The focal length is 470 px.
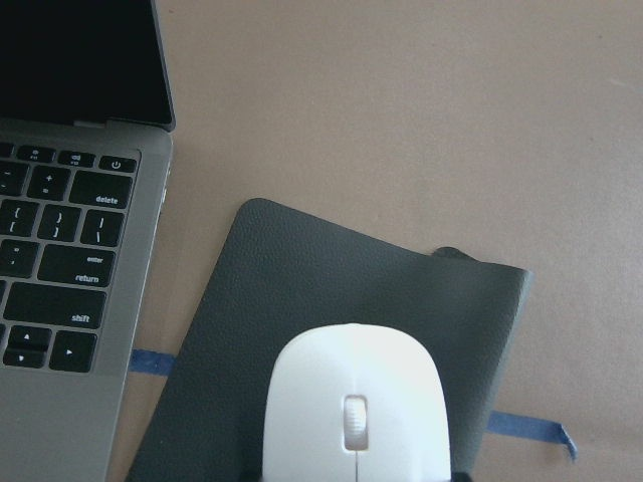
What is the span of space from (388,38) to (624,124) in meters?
0.150

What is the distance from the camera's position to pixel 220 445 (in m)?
0.206

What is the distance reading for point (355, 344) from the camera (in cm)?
15.5

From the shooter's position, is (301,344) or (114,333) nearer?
(301,344)

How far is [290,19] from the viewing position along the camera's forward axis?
0.271 metres

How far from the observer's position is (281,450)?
0.148 meters

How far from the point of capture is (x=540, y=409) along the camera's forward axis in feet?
0.743

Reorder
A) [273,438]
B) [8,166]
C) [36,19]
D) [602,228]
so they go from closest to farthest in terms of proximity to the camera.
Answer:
1. [273,438]
2. [36,19]
3. [8,166]
4. [602,228]

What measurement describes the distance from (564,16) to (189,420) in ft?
1.051

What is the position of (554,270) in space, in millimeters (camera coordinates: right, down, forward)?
(123, 14, 247)

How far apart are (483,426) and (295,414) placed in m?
0.113

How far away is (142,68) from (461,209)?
171 mm

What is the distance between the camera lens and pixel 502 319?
0.233m

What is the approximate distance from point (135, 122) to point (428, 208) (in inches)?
6.20

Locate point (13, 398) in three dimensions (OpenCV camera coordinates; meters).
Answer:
(-0.130, 0.065, 0.197)

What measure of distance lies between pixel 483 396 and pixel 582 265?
0.299 feet

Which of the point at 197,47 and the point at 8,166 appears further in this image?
the point at 197,47

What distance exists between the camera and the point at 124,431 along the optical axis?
0.667ft

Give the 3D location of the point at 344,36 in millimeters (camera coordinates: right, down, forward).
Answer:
(13, -121, 272)

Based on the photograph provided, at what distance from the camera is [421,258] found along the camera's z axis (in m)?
0.240

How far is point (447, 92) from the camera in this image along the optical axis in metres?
0.270

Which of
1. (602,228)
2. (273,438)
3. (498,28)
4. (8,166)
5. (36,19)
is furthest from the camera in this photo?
(498,28)

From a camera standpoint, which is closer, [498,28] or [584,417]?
[584,417]
